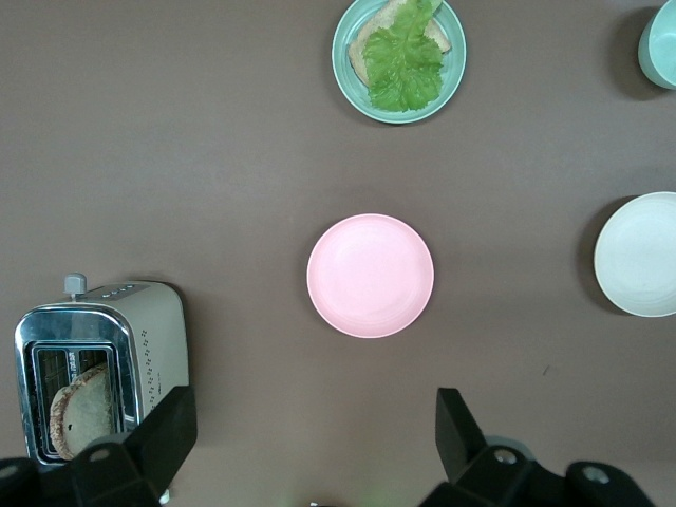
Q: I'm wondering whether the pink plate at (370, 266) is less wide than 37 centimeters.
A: Yes
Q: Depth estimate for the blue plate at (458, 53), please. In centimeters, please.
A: Roughly 61.5 centimeters from the viewpoint.
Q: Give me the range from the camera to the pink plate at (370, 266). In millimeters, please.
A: I'd say 662 millimeters.
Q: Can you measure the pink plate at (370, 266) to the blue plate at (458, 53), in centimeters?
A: 35.2 centimeters
